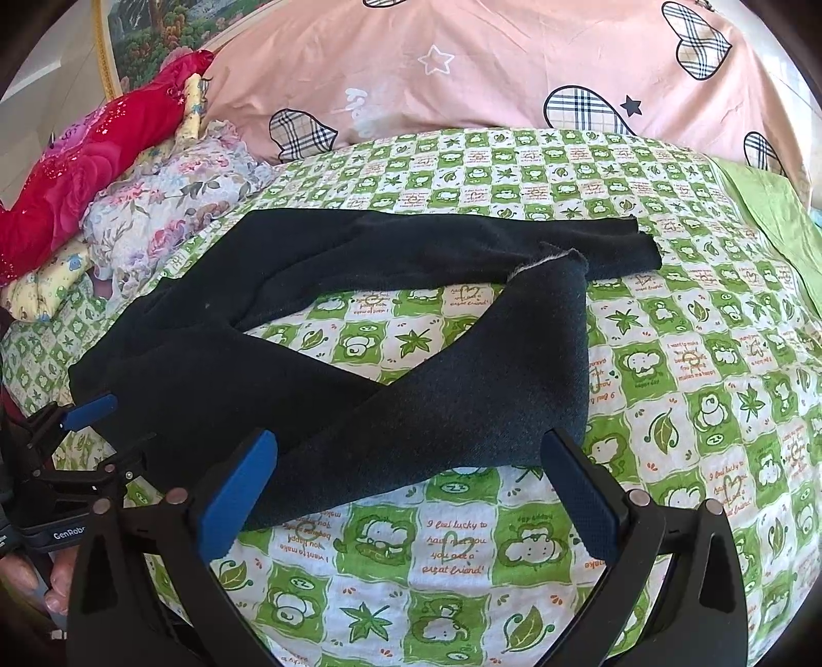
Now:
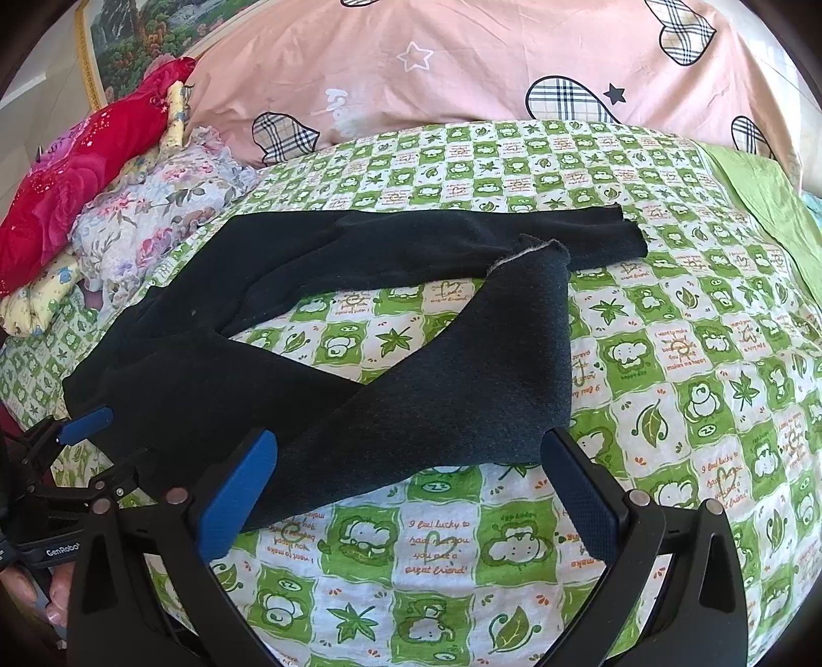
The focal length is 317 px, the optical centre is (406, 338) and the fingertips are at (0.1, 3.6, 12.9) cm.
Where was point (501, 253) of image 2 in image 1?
[520, 260]
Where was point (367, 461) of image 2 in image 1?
[389, 460]
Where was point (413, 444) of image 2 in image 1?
[438, 443]
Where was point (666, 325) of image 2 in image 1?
[678, 336]
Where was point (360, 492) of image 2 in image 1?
[379, 492]
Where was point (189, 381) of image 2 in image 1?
[201, 374]
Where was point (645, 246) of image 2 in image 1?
[659, 258]
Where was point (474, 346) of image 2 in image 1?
[495, 350]
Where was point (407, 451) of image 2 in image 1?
[432, 450]
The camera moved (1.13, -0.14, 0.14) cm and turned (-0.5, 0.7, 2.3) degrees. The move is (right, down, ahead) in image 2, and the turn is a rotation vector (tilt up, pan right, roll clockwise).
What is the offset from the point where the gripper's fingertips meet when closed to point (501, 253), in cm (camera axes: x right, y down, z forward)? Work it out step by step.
Match in image 1: (520, 260)
Lens distortion: too large to triangulate
Depth by eye ≈ 25.5 cm
Right of the camera ≈ 8.1 cm
Down from the camera ≈ -7.3 cm
Offset = (right, down, depth) − fingertips = (8.1, -7.3, 25.5) − (0.1, 3.6, 12.9) = (8.0, -10.9, 12.6) cm
Would the fingertips close on that exact spot? no
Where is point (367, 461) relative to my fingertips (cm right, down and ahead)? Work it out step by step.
Match in image 1: (389, 460)
Lens distortion: too large to triangulate
Depth by eye ≈ 13.9 cm
Right of the camera ≈ -1.8 cm
Down from the camera ≈ 5.7 cm
Offset = (right, down, depth) − fingertips = (-1.8, 5.7, 13.9) − (0.1, 3.6, 12.9) = (-1.9, 2.1, 1.0) cm
Would the fingertips close on that exact spot? no
